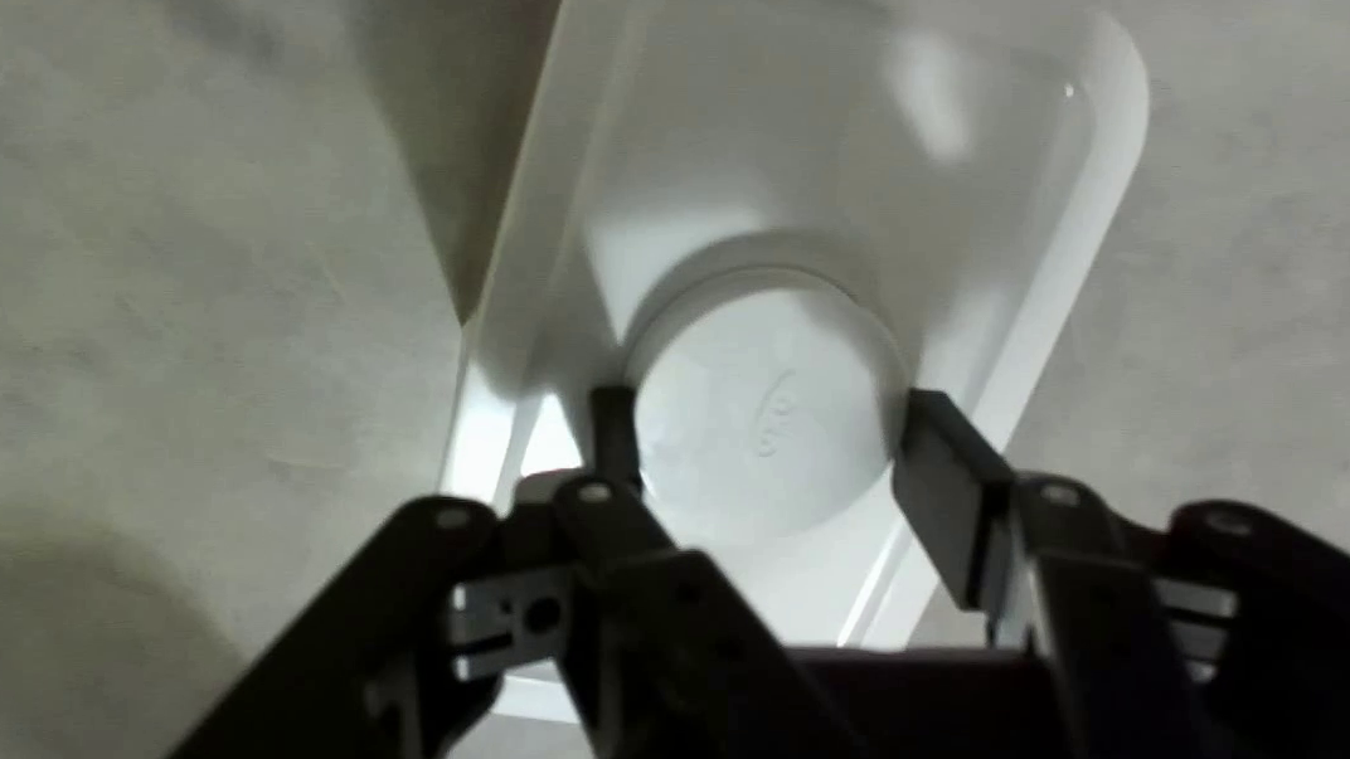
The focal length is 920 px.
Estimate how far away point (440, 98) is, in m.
0.308
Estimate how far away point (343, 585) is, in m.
0.103
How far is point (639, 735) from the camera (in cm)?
8.7
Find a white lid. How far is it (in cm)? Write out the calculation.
Position in the image: (766, 364)
Opposite edges: (751, 268), (792, 532)
Span in the image = sqrt((792 - 751)^2 + (532 - 268)^2) = 267 px
Actual span: about 5.0 cm
Distance = focal length * actual span / span in the image = 920 * 5.0 / 267 = 17.2 cm
